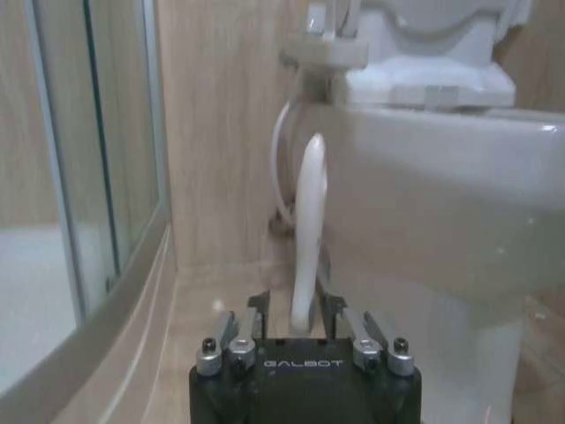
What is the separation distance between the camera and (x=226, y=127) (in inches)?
33.05

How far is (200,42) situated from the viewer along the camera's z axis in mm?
790

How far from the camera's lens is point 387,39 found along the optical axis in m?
0.573

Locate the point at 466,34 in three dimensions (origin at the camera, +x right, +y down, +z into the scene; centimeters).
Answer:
(38.5, -28.8, 60.8)

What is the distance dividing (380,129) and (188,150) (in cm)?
60.9

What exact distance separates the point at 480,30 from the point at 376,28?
243mm

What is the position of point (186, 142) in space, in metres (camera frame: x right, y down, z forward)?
(-0.287, -0.154, 0.826)

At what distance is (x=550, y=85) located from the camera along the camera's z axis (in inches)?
32.07

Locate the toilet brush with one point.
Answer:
(305, 239)

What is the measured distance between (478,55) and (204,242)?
2.591 feet

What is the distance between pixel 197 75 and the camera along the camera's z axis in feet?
2.634

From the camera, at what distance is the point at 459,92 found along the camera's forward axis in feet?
1.796

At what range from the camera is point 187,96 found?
0.808 meters

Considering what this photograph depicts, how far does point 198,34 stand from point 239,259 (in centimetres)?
50.5

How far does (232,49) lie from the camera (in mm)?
805
